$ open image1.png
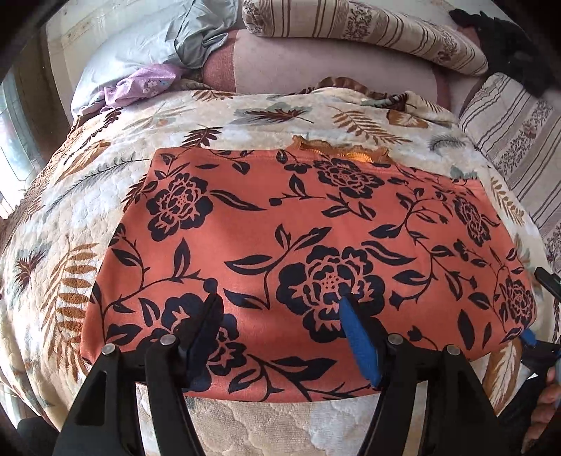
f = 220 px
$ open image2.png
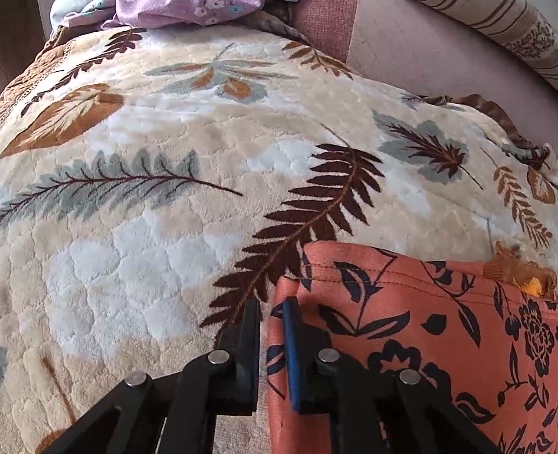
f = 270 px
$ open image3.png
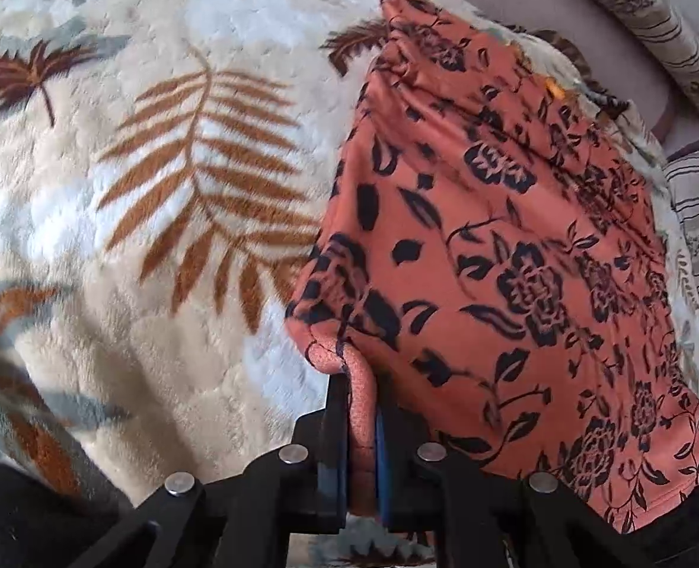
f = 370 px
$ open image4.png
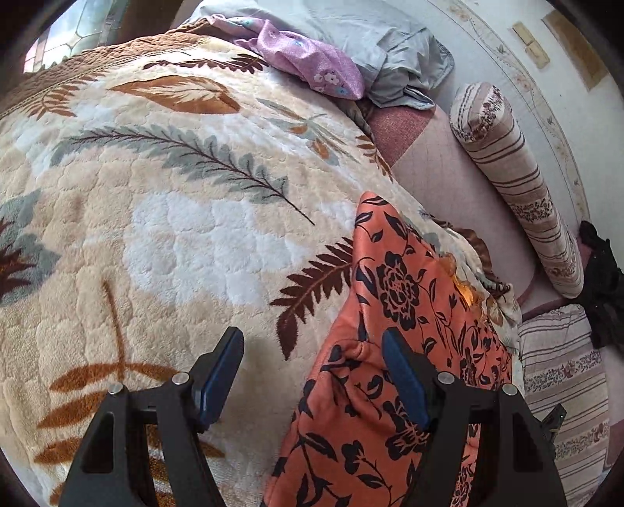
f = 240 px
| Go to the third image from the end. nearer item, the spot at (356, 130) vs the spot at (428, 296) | spot at (428, 296) |
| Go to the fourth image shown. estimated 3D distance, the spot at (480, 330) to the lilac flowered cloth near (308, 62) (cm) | 51.7 |
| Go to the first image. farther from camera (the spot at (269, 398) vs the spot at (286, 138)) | spot at (286, 138) |
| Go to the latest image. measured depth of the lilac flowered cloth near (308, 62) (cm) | 28.6 |
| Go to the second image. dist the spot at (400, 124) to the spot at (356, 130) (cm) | 8.1 |
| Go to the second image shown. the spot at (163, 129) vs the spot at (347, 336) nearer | spot at (347, 336) |
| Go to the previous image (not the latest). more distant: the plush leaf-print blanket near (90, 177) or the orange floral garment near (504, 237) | orange floral garment |
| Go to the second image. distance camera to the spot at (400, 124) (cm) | 28.7 |
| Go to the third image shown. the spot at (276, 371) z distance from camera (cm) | 14.1 |
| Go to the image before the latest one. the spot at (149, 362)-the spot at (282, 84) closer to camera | spot at (149, 362) |
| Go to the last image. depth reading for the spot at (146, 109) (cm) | 15.8 |
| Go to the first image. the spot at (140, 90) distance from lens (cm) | 35.4 |
